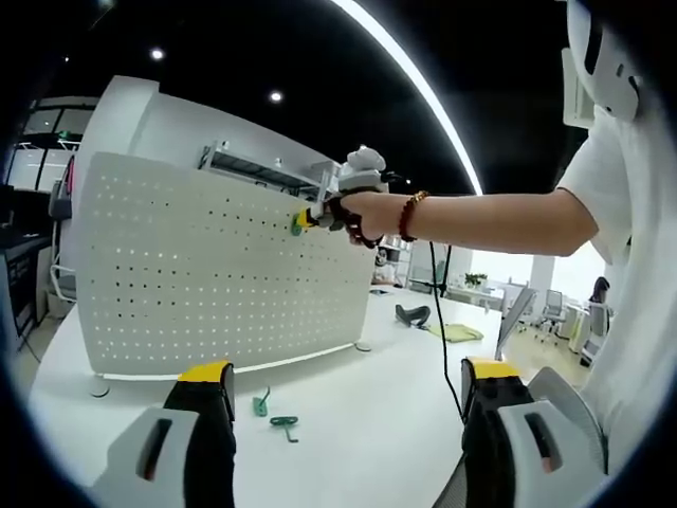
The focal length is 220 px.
[request] Does the spot at (372, 135) lie farther from the camera than the spot at (182, 173)?
[reply] yes
[request] What's the straight distance from the spot at (422, 407) over to the spot at (417, 213)?
[reply] 1.2 ft
[request] Now determine: the spot at (205, 153) or the spot at (417, 213), which is farther from the camera?
[reply] the spot at (205, 153)
[request] I want to know how far the spot at (386, 130) is from the spot at (182, 173).
[reply] 11.3 ft
[request] Distance between the spot at (205, 153) and the spot at (430, 146) please
[reply] 11.0 ft
[request] In this picture, how far from the camera is the spot at (422, 407)?
[reply] 1.2 ft
[request] Depth to the spot at (386, 130), please.
[reply] 9.9 ft
